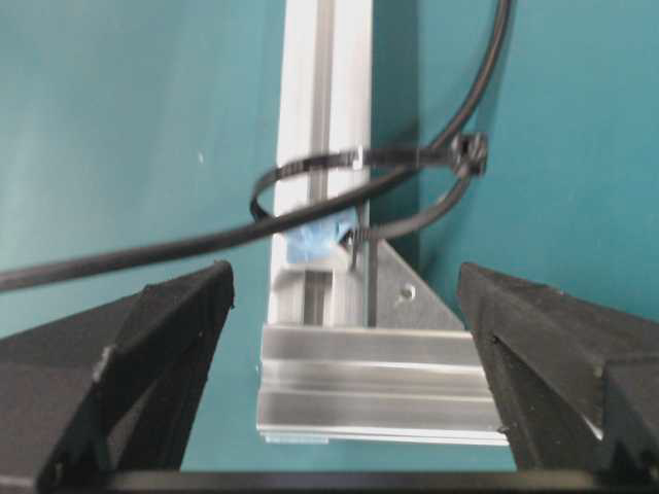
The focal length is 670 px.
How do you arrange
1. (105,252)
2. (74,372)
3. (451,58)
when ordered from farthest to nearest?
1. (451,58)
2. (105,252)
3. (74,372)

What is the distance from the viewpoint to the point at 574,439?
0.111 metres

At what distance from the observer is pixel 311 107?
21.7 cm

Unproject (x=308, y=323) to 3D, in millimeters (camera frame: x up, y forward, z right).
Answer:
(-20, 194, -5)

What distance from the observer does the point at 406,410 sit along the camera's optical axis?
18.5cm

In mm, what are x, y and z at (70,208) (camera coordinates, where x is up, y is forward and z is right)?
(17, 232, -89)

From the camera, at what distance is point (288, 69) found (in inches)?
8.66

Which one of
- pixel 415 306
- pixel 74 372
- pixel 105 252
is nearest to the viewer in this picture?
pixel 74 372

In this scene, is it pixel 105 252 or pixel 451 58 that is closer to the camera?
pixel 105 252

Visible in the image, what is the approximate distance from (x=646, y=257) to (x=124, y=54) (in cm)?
20.4

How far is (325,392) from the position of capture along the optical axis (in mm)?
187

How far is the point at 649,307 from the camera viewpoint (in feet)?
0.750

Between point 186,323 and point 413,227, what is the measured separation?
8.7cm

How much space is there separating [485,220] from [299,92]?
3.11 inches

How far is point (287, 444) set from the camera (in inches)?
8.25

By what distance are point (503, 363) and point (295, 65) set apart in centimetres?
13.2

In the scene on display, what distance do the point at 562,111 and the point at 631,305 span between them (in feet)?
0.249

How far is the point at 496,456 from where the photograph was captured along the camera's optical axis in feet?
0.691

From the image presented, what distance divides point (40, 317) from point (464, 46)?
0.183 meters

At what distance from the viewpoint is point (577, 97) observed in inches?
9.95

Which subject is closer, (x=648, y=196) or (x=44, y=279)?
(x=44, y=279)

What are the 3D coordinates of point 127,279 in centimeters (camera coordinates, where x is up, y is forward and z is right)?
(-0.8, 22.5, -6.7)

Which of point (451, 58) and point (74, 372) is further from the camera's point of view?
point (451, 58)
